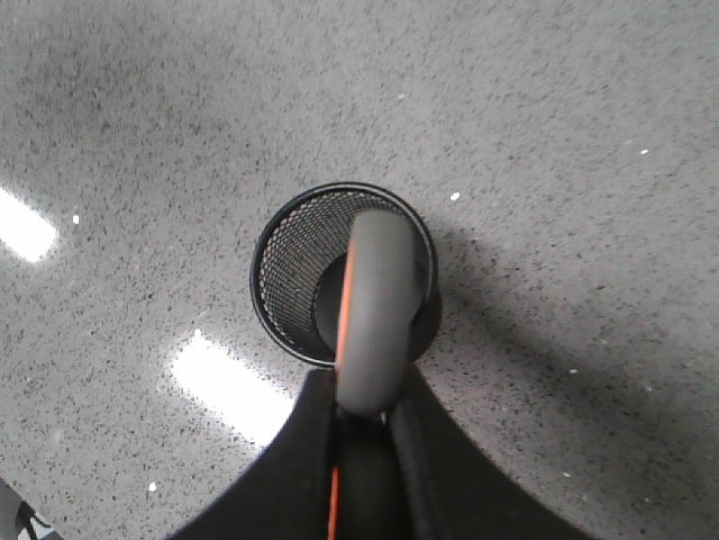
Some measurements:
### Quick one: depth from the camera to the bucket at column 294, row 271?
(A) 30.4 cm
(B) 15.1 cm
(A)

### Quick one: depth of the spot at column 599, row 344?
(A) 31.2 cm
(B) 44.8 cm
(A)

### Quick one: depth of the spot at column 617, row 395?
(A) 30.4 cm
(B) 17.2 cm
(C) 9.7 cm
(A)

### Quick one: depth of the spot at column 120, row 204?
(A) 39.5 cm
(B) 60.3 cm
(A)

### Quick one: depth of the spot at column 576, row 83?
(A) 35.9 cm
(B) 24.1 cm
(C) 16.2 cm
(A)

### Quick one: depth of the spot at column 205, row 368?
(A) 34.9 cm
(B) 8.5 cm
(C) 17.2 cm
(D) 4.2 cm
(A)

